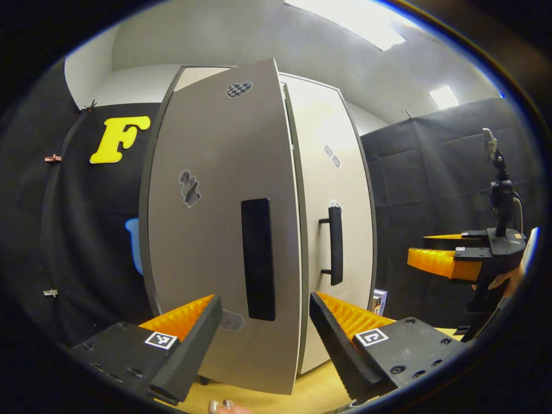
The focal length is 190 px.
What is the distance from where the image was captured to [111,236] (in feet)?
1.718

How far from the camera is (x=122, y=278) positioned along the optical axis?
520 mm

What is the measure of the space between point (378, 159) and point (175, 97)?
134.0cm

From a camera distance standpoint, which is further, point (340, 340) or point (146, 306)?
point (146, 306)

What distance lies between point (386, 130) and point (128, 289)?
1889mm

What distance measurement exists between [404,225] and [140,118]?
1.749 meters

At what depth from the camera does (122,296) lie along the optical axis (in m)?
0.495

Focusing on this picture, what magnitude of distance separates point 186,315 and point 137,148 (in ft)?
2.834

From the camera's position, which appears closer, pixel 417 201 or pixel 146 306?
pixel 146 306

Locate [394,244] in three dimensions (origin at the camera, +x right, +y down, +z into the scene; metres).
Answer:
(0.857, 0.294, 1.103)

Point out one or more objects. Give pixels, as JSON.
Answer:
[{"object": "small box", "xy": [380, 300]}, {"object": "wooden table", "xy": [310, 386]}]

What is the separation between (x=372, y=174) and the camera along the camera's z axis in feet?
4.089

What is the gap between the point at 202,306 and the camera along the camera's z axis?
0.117 m

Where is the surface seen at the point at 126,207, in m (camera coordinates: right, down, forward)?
(-0.619, 0.000, 0.578)

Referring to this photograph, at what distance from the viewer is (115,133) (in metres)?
0.551

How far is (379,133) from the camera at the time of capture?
1135mm

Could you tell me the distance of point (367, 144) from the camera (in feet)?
4.081

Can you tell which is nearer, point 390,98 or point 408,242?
point 408,242
